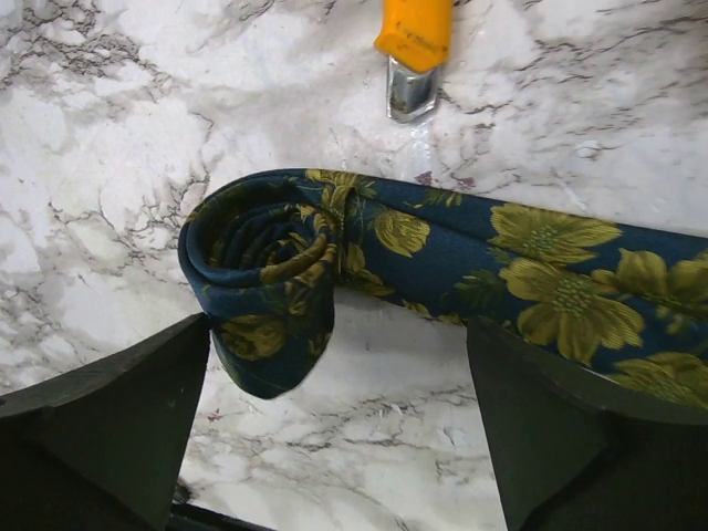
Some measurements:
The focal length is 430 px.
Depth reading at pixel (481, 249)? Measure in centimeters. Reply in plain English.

Looks like 17.0 centimetres.

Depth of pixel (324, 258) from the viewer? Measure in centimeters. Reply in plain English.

That's 15.2 centimetres.

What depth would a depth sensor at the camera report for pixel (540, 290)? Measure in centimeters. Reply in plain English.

I'd say 16.2 centimetres.

